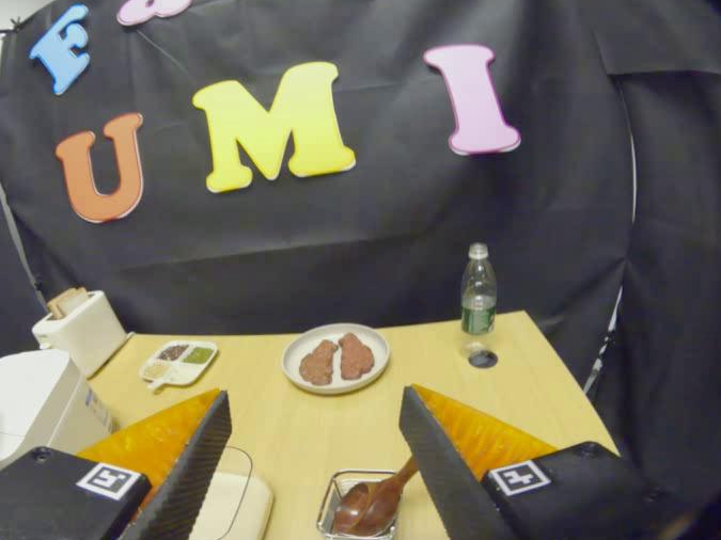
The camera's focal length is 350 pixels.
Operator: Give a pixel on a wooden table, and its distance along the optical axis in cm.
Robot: (318, 426), 48cm
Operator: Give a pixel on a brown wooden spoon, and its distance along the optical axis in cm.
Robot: (377, 503), 25cm
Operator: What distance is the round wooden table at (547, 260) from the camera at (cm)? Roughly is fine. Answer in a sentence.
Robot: I can't see the round wooden table here.
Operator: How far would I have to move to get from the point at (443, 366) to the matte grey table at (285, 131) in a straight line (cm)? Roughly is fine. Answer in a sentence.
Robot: No matte grey table in view, so I can't say.
